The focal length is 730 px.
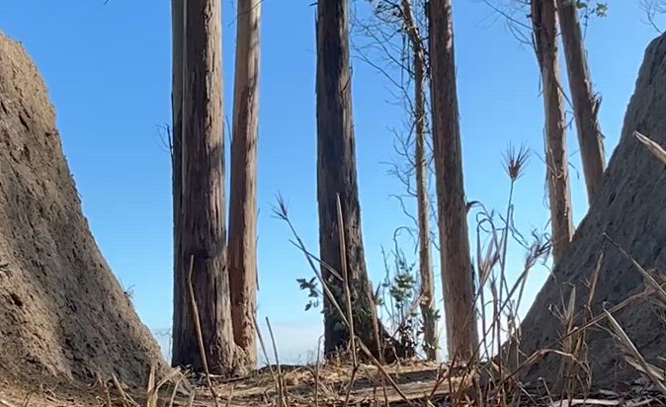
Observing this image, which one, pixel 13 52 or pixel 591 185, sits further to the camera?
pixel 591 185

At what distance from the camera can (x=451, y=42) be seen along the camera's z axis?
8566mm

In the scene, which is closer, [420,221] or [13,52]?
[13,52]

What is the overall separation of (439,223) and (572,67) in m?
2.66

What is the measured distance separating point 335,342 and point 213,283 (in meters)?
1.81

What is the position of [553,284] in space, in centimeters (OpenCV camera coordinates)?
(113, 41, 373)

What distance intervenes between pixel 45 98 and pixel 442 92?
5.15m

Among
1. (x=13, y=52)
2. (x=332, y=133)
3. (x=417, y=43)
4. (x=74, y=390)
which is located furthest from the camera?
(x=417, y=43)

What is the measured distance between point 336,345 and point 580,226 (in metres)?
4.49

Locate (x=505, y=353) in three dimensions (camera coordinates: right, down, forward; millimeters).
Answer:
(330, 286, 1395)

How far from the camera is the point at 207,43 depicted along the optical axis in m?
6.90

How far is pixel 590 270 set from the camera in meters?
3.39

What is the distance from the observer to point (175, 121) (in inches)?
286

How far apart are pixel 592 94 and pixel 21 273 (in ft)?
25.0

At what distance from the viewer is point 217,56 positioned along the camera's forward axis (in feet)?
23.0

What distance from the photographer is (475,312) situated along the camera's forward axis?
4.50 feet

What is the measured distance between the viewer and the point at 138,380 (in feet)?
12.1

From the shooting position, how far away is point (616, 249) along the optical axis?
3.30 m

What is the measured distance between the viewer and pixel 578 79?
9.14 m

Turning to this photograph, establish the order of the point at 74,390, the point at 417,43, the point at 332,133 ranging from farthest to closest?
the point at 417,43 → the point at 332,133 → the point at 74,390

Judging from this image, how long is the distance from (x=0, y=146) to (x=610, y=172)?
125 inches

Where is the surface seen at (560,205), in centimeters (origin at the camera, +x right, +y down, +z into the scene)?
(305, 3, 976)
